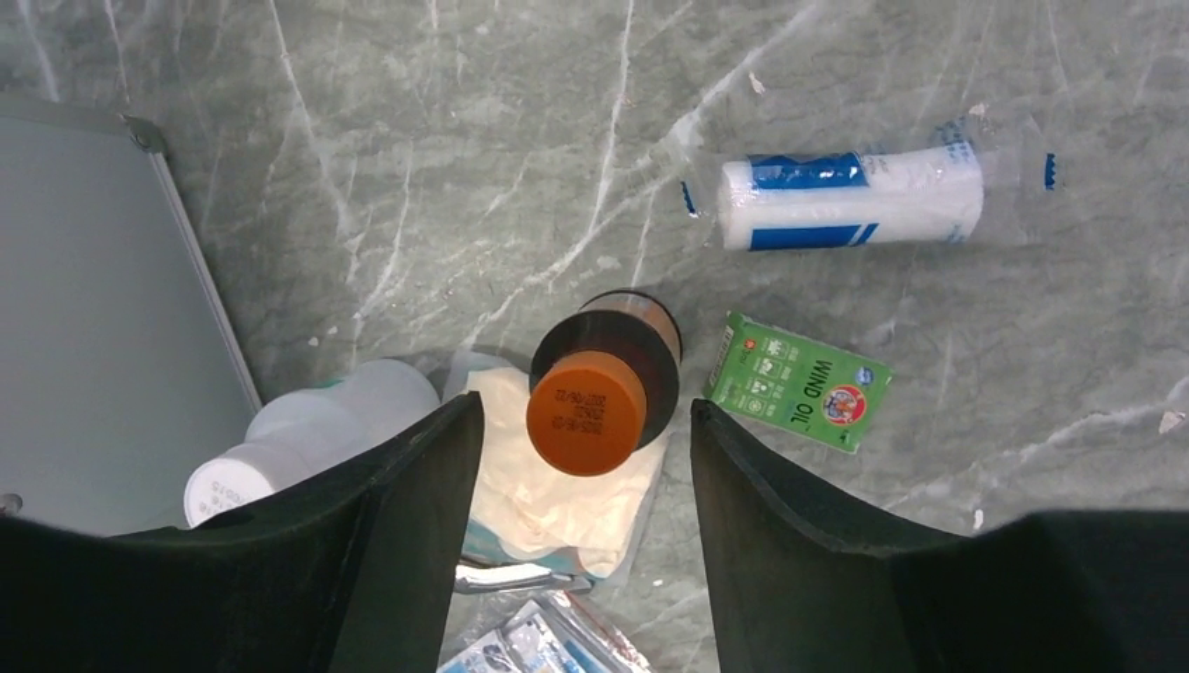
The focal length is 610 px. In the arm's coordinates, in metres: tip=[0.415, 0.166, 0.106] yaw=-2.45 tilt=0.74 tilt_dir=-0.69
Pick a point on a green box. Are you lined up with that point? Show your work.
Green box: at (790, 382)
Where the gripper would land if lowered vertically: (582, 410)
Offset right in the image: about 0.060 m
Offset up in the image: about -0.008 m (measured in the arm's xy plane; from this camera angle, the point appears above the landing spot)
Image right, in the arm's axes = (cos(yaw), sin(yaw)) = (cos(-2.45), sin(-2.45)) = (-0.770, -0.638)
Image up, in the arm's axes = (-sin(yaw), cos(yaw)) = (0.638, -0.770)
Move = offset right * image right + offset up * image up = 0.060 * (-0.770, -0.638) + (-0.008) * (0.638, -0.770) = (-0.051, -0.032) m
Goal = tip + move = (0.415, 0.166) + (-0.051, -0.032) = (0.364, 0.134) m
Distance to move = sqrt((-0.051)^2 + (-0.032)^2) = 0.060 m
Lined up (within 0.02 m)? 0.060 >= 0.02, so no
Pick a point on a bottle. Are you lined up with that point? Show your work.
Bottle: at (328, 421)
Where the gripper would land if lowered vertically: (582, 410)
Offset right in the image: about -0.085 m
Offset up in the image: about -0.014 m
Image right, in the arm's axes = (cos(yaw), sin(yaw)) = (cos(-2.45), sin(-2.45)) = (-0.770, -0.638)
Image up, in the arm's axes = (-sin(yaw), cos(yaw)) = (0.638, -0.770)
Move = offset right * image right + offset up * image up = -0.085 * (-0.770, -0.638) + (-0.014) * (0.638, -0.770) = (0.057, 0.065) m
Goal = tip + move = (0.415, 0.166) + (0.057, 0.065) = (0.472, 0.231) m
Distance to move = sqrt(0.057^2 + 0.065^2) = 0.086 m
Lined up (within 0.02 m)? 0.086 >= 0.02, so no
